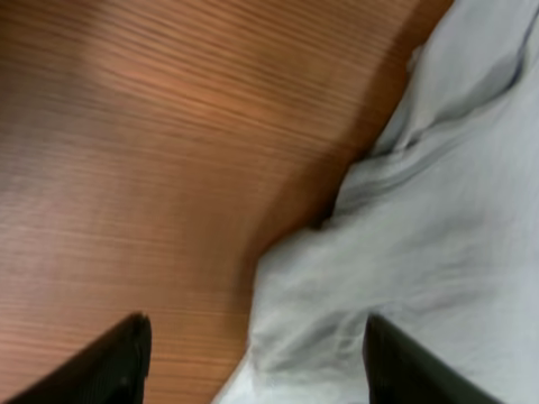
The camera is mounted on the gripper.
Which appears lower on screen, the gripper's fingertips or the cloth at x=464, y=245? the gripper's fingertips
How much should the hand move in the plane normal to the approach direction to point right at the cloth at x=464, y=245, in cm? right by 11.6 cm, then down by 3.9 cm
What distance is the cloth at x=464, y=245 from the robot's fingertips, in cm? 16.0 cm
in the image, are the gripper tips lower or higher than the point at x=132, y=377 higher
